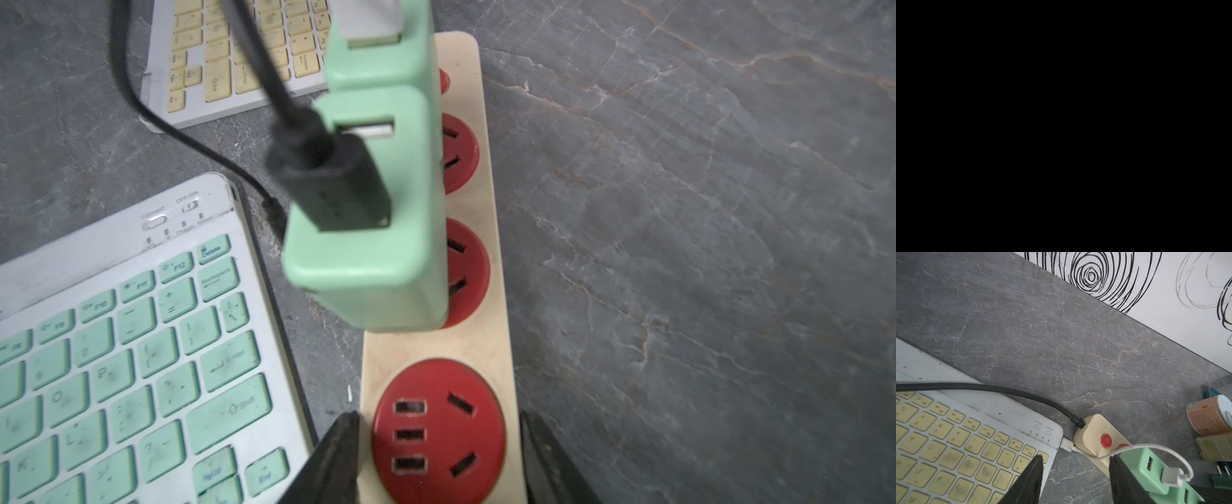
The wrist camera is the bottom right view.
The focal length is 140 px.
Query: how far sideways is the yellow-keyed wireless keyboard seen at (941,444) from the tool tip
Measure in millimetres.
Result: left: 130 mm
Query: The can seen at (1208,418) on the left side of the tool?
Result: nope
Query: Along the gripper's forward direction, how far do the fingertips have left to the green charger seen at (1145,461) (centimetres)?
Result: 2.7 cm
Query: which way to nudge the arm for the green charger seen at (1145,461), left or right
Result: right
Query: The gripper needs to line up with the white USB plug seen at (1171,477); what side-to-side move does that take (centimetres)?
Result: right: 8.8 cm
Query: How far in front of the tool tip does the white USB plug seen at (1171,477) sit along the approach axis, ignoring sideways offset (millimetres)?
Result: 16 mm
